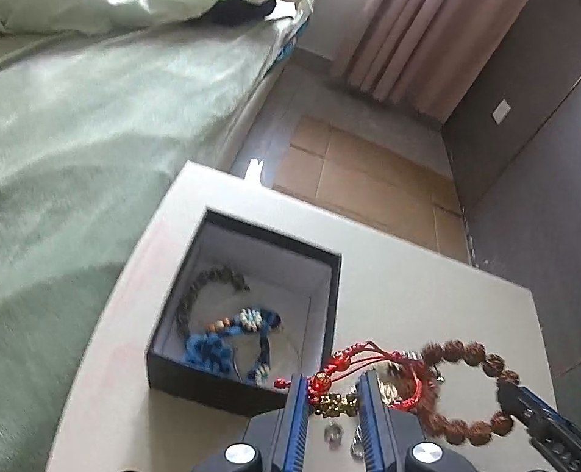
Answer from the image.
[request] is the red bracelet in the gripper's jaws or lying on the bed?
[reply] Neither the bed nor anywhere near it, the red bracelet is at the gripper's jaws over the table.
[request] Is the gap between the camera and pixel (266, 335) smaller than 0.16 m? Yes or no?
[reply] no
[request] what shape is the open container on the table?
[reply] It's rectangular, close to square.
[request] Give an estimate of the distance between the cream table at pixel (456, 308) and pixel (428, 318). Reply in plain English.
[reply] A string stretched from the cream table at pixel (456, 308) to pixel (428, 318) would measure 0.044 m.
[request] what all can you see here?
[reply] A table with an open box, several bracelets and other small jewelry, a gripper, green fabric on the left, a flat brown piece on the floor and pinkish fabric at the back.
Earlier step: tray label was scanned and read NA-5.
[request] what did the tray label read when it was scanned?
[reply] The tray label read NA-5.
